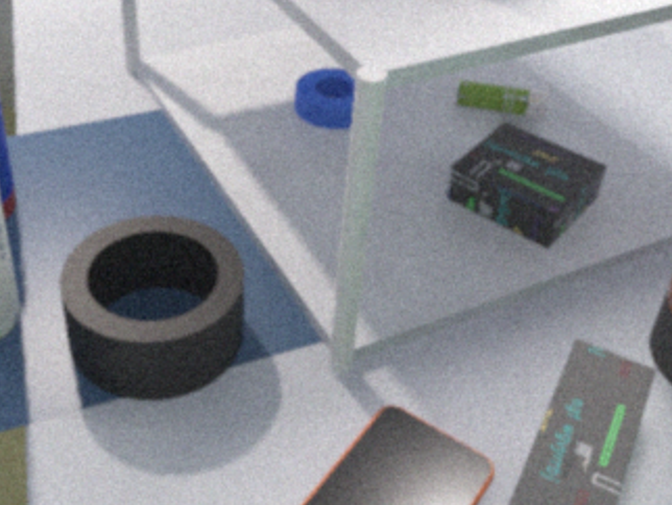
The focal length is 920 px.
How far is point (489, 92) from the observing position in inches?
29.04

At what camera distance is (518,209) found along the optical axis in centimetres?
62.3

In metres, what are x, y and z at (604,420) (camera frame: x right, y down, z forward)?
(0.135, 0.084, 0.488)

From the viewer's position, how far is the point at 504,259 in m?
0.61

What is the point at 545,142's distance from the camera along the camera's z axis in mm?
668

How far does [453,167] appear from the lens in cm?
63.9

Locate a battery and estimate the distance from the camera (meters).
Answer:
[501,99], 0.737 meters

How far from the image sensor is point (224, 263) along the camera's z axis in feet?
1.76

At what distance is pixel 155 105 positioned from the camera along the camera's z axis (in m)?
0.74

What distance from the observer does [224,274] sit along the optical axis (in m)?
0.53

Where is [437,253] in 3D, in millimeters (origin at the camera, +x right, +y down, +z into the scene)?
(66, 0, 615)
